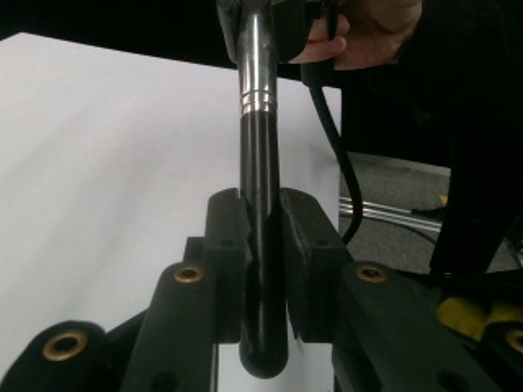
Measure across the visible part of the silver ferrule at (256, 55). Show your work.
Real size: about 1.3 cm
Opposite edges: (237, 57), (275, 55)
Size in the image = sqrt((275 - 237)^2 + (57 - 55)^2) = 38 px
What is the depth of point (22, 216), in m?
0.26
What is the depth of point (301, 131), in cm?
39.6
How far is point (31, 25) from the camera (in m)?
1.11
